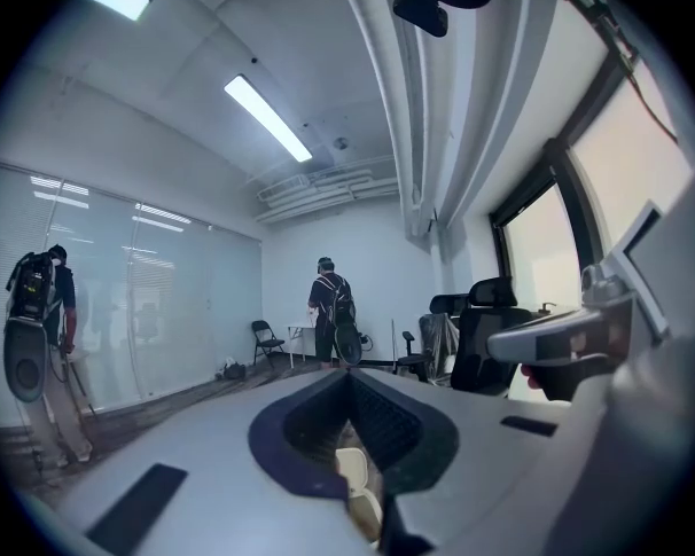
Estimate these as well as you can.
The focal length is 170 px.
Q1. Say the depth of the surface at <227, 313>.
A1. 2.50 meters

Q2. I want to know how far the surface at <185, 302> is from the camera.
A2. 1.85 meters

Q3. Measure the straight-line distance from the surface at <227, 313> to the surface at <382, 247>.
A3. 2.80 meters

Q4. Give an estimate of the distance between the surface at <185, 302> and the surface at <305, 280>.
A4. 1.97 meters

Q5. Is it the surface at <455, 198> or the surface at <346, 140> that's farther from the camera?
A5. the surface at <346, 140>

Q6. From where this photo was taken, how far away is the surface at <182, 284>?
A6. 1.84 meters

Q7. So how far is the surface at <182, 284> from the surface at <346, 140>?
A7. 2.87 meters

